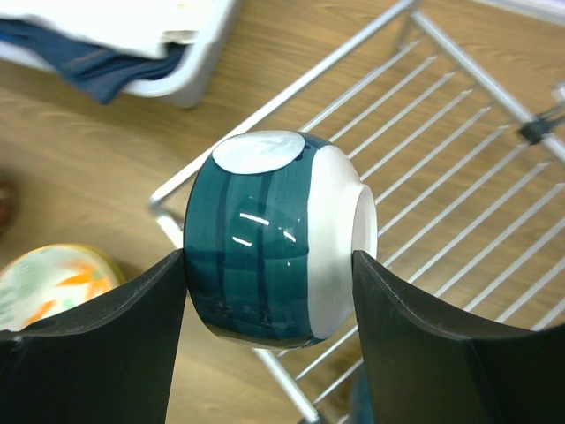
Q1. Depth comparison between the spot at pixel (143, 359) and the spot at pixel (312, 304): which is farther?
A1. The spot at pixel (312, 304), by depth.

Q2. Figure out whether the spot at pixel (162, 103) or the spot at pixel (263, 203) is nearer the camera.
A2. It's the spot at pixel (263, 203).

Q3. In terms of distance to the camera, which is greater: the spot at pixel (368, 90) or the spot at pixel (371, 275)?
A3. The spot at pixel (368, 90) is more distant.

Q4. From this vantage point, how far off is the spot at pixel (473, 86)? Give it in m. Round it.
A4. Its depth is about 0.37 meters.

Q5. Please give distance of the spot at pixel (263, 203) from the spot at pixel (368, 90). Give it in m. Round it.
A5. 0.30 meters or so.

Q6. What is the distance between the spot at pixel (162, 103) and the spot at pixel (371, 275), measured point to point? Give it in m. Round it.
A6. It's about 0.36 meters.

